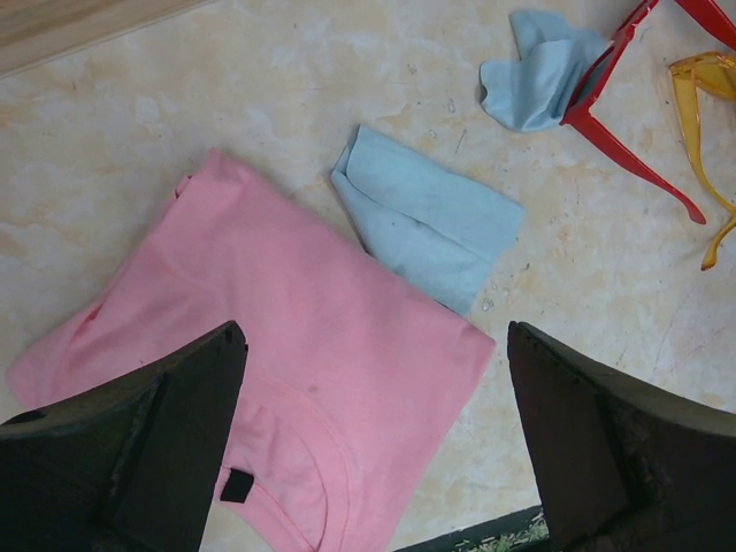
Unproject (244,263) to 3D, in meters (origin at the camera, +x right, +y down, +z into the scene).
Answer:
(-0.075, -0.007, 0.260)

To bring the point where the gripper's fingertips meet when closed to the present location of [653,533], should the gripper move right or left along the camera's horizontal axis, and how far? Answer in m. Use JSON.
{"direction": "right", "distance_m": 0.045}

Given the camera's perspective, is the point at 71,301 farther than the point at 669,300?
No

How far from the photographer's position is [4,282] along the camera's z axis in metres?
0.25

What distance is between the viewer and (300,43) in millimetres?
292

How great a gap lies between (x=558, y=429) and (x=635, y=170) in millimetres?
280

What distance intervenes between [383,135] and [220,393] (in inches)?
9.03

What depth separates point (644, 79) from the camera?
36.4 centimetres

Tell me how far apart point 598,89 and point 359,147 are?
0.17 m

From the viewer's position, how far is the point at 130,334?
0.25 m

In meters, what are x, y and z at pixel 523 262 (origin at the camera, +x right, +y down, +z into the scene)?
(0.113, -0.011, 0.339)

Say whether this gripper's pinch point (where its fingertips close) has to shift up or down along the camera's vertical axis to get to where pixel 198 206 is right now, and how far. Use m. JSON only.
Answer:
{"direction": "up", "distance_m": 0.059}

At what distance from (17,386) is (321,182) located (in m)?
0.21

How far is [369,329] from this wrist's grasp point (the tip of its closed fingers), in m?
0.14

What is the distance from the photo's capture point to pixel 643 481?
0.07m

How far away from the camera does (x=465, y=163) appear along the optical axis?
0.33 metres

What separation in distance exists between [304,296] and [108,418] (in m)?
0.20

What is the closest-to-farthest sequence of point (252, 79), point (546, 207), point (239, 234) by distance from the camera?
point (239, 234) → point (252, 79) → point (546, 207)

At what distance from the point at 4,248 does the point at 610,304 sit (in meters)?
0.42

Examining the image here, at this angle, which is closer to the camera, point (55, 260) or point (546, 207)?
point (55, 260)

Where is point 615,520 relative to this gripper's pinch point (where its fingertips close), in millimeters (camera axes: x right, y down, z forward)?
(44, 26, -67)

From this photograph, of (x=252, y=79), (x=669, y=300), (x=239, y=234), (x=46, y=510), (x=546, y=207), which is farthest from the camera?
(x=669, y=300)

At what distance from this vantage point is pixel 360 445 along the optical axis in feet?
0.96

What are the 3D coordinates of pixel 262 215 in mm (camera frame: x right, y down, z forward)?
(-65, -36, 262)

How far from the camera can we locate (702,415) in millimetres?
74

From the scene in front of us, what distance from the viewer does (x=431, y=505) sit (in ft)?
1.07

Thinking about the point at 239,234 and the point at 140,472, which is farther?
the point at 239,234
